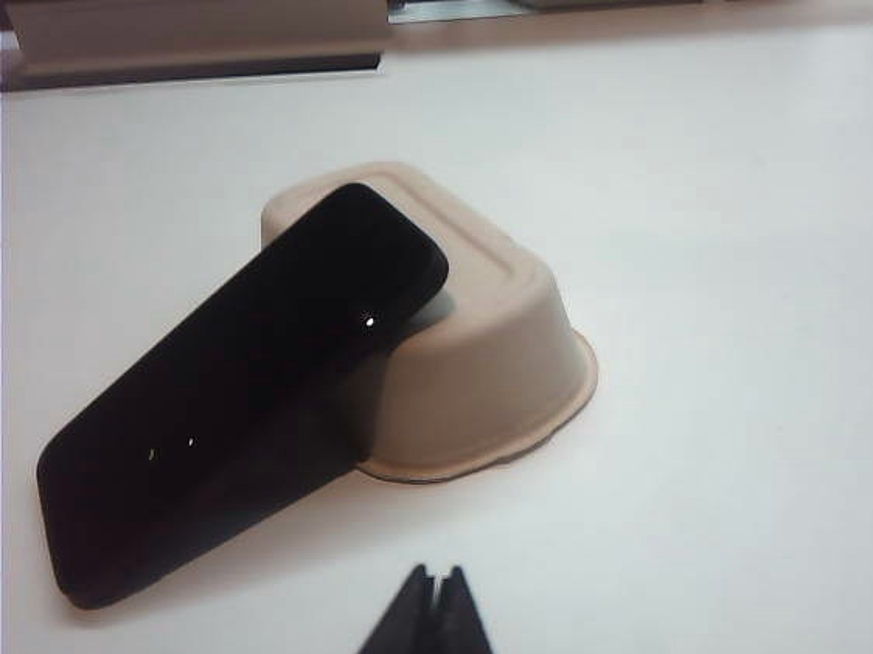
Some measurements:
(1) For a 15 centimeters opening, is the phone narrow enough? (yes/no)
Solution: Yes
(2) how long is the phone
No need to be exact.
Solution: At its longest, the phone measures roughly 16 centimeters.
